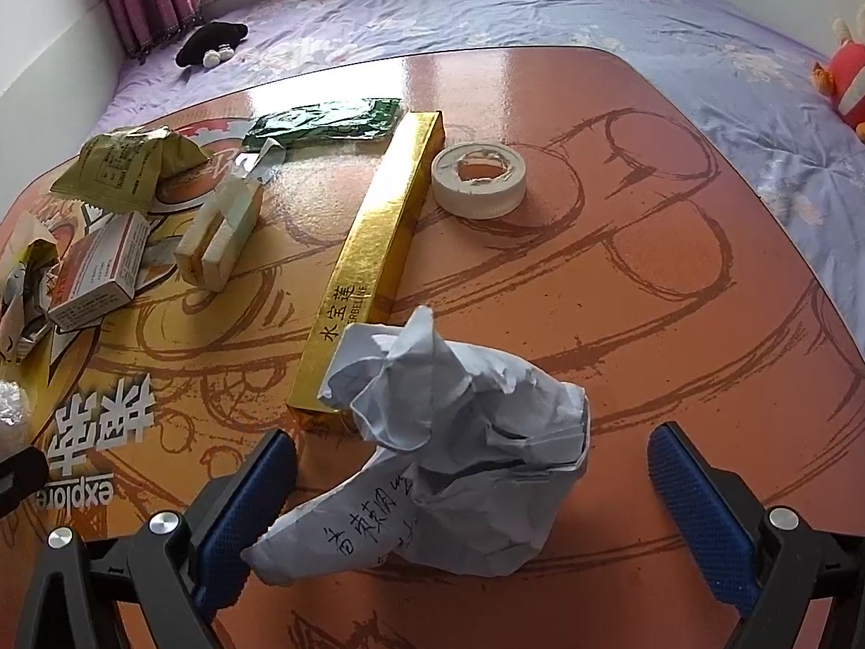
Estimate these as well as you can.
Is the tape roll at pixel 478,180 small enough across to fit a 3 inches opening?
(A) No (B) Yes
B
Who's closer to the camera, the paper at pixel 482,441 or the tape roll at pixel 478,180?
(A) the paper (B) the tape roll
A
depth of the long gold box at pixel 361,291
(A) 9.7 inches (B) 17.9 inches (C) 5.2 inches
C
